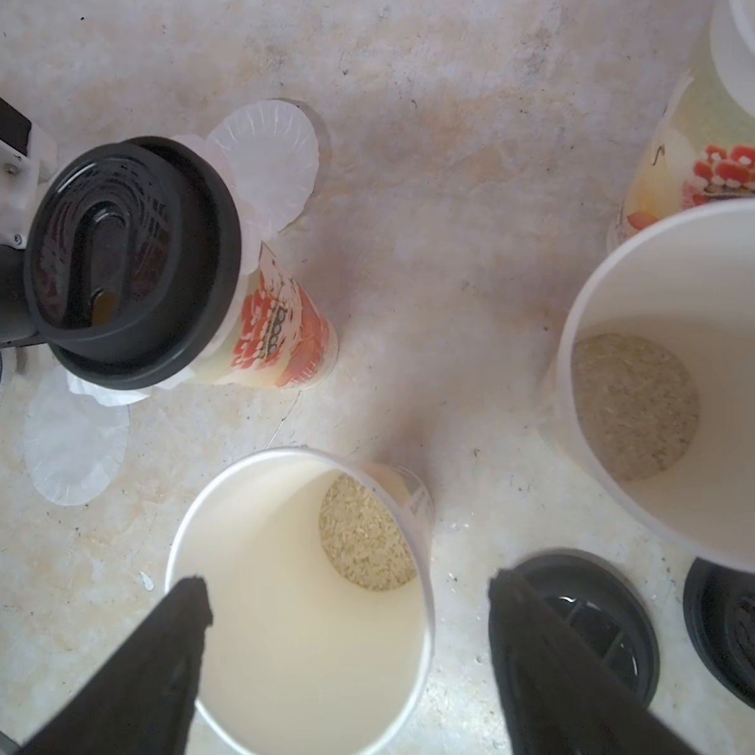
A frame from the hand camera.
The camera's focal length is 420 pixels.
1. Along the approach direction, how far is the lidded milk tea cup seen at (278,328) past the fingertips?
13.2 cm
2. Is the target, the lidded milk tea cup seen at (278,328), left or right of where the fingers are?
left
